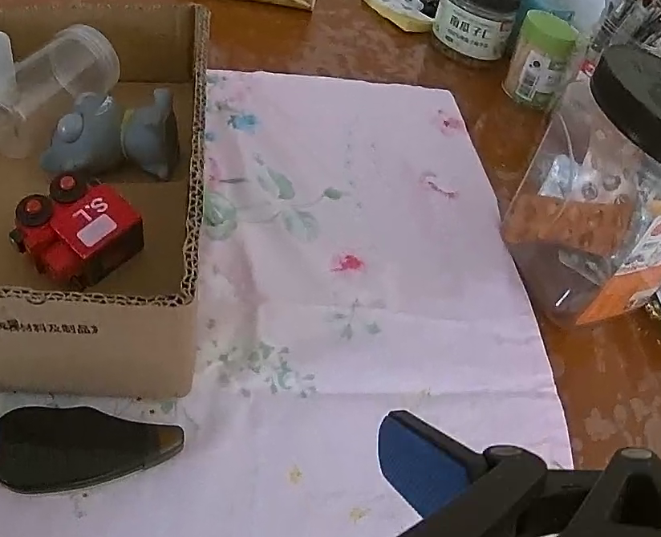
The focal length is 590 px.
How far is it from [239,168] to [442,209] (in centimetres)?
13.2

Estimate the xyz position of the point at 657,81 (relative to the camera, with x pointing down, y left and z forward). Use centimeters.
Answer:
(-9.8, -18.4, 28.0)

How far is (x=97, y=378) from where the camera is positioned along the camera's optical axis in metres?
0.23

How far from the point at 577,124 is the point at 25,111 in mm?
304

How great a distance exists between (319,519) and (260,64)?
0.34 m

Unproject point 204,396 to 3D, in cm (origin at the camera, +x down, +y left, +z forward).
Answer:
(5.9, 5.7, 26.7)

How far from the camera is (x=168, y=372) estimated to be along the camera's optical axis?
23.5 centimetres

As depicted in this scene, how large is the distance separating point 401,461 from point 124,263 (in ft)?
0.67

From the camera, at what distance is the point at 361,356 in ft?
0.98

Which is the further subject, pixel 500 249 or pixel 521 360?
pixel 500 249

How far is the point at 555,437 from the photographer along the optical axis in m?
0.29

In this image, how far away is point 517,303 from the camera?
1.133 ft

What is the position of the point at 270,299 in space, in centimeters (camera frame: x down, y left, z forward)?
(1.6, 3.1, 31.0)

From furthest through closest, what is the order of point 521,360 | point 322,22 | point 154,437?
1. point 322,22
2. point 521,360
3. point 154,437

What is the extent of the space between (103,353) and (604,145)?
0.851 feet

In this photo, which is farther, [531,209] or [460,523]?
[531,209]

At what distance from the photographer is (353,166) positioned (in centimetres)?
39.1

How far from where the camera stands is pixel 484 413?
29.4 centimetres

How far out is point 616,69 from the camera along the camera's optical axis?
271 mm

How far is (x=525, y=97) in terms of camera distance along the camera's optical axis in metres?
0.49

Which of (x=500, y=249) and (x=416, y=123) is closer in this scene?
(x=500, y=249)

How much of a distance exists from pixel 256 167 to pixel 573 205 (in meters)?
0.19

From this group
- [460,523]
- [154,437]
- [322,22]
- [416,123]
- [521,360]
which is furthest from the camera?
[322,22]
